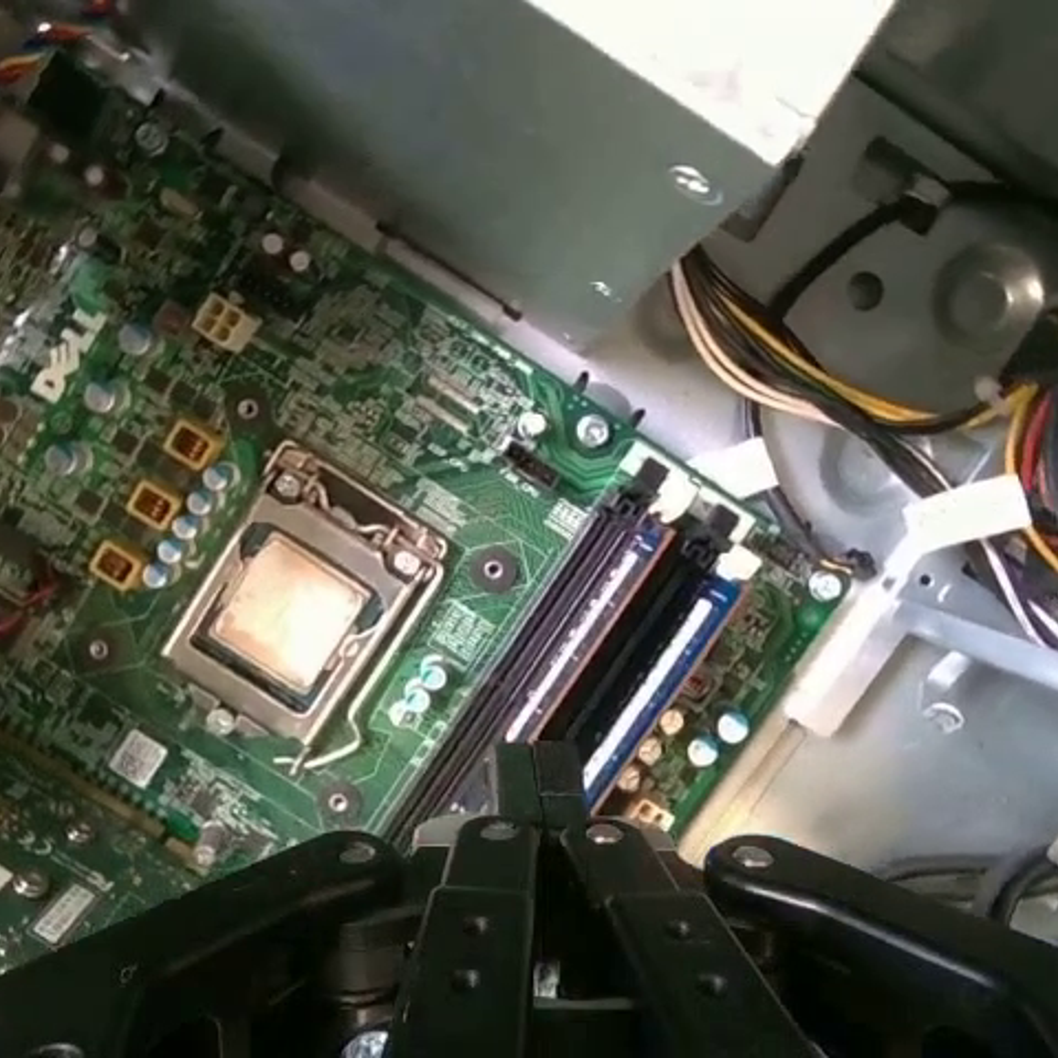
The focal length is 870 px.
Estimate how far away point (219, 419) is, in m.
0.22
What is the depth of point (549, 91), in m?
0.09
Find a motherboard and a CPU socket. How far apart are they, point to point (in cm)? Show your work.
Motherboard: pixel (239, 538), depth ≈ 22.2 cm
CPU socket: pixel (314, 594), depth ≈ 22.2 cm
Gap across the image ≈ 2.4 cm
Depth gap = 22.2 − 22.2 = 0.0 cm
Straight-line distance = √(gap across the image² + depth gap²) = √(2.4² + 0.0²) = 2.4 cm
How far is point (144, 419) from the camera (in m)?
0.22
